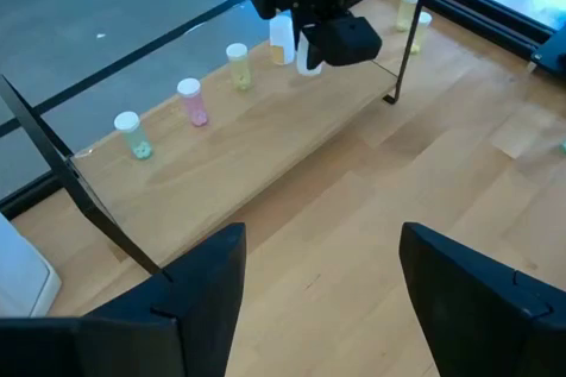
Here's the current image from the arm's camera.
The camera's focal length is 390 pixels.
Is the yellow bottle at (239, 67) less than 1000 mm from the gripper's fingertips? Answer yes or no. Yes.
